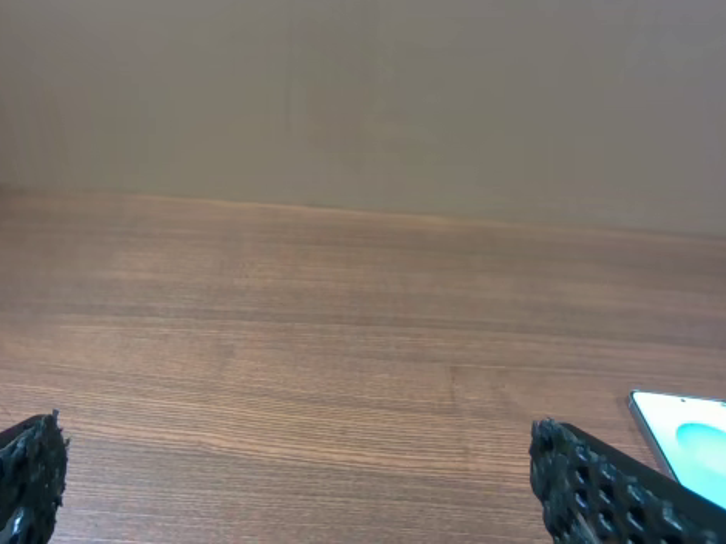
Which way, up or down in the wrist camera picture, should the jaws move so they point straight at the phone at pixel column 714, row 452?

down

How far is the phone at pixel column 714, row 452 displaced sideways from the gripper fingers, in inches? Leave out the unit. Positive means right.

10.0

how far ahead along the gripper direction is the phone at pixel column 714, row 452
I need it in inches. Leave out the unit.

6.2

